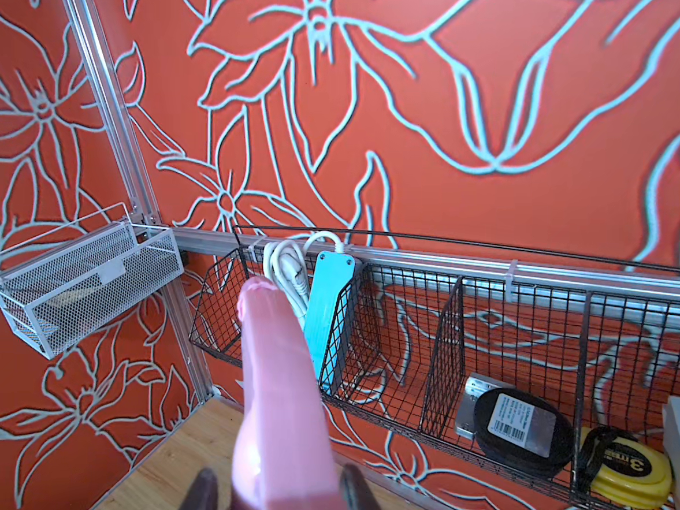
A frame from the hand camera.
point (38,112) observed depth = 0.58 meters
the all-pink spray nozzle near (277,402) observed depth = 0.08 meters
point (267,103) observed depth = 0.52 meters
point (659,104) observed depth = 0.34 meters
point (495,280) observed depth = 0.42 meters
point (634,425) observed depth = 0.45 meters
